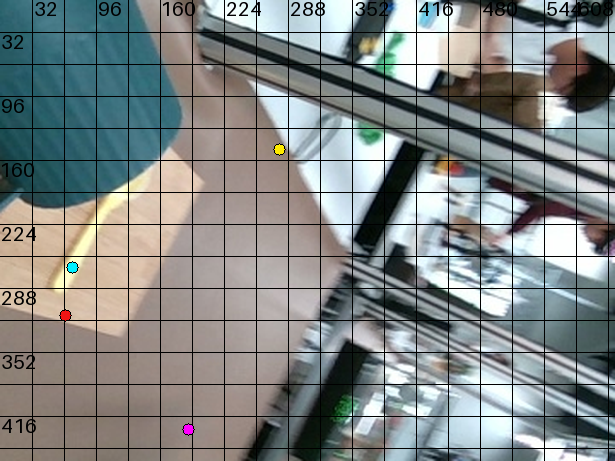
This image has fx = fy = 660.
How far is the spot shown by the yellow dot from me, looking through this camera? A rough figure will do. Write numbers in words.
four feet

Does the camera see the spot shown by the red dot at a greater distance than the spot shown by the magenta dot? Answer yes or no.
no

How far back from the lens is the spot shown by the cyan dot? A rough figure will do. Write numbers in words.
two feet

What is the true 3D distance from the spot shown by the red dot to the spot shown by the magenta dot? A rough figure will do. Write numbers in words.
two feet

